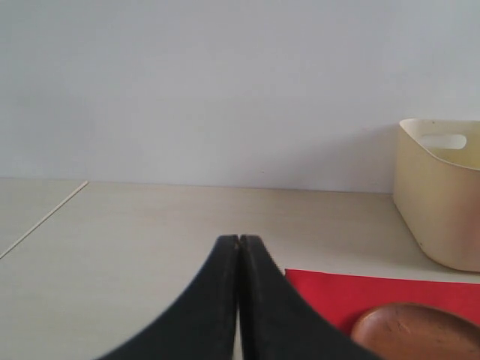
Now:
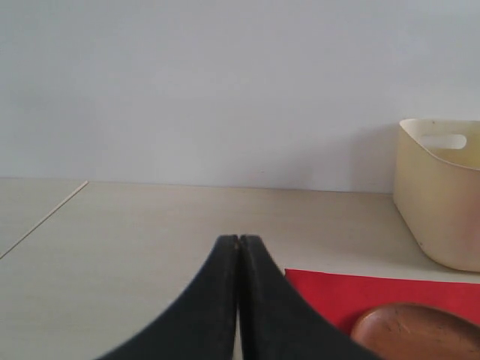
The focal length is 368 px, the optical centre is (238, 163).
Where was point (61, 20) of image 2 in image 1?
[61, 20]
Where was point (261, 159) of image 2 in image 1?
[261, 159]
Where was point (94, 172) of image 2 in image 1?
[95, 173]
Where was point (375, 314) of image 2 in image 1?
[375, 314]
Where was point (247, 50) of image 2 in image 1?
[248, 50]
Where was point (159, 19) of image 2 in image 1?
[159, 19]
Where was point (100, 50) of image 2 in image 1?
[101, 50]
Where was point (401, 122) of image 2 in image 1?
[401, 122]
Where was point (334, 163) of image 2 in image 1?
[334, 164]
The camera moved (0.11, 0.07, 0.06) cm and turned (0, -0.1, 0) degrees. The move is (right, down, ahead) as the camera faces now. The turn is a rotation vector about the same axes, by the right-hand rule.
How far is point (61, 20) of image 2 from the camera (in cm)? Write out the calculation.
Same point in image 1: (61, 20)
Lens distortion: small
Corrected for the turn = (61, 20) rotated by (0, 0.1, 0) degrees = (62, 20)
Shift in x = 62 − 61 = 1 px, too small to triangulate
Depth ≈ 61.0 cm
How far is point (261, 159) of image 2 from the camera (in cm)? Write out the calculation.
Same point in image 1: (261, 159)
Lens distortion: small
Corrected for the turn = (261, 159) rotated by (0, 0.1, 0) degrees = (262, 159)
Shift in x = 262 − 261 = 1 px, too small to triangulate
Depth ≈ 67.7 cm
